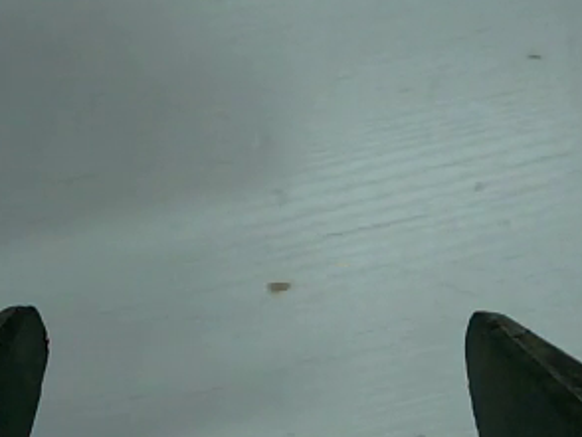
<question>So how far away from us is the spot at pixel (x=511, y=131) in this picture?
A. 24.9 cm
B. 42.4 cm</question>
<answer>A.</answer>
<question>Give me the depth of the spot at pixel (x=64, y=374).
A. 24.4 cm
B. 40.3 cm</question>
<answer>A.</answer>
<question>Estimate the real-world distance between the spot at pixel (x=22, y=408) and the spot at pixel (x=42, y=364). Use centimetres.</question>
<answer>1.5 cm</answer>
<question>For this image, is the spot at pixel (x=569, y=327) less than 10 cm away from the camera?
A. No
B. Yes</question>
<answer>A.</answer>
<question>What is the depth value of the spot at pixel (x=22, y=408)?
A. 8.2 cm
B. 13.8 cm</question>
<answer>B.</answer>
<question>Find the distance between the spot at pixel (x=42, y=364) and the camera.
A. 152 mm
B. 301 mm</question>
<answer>A.</answer>
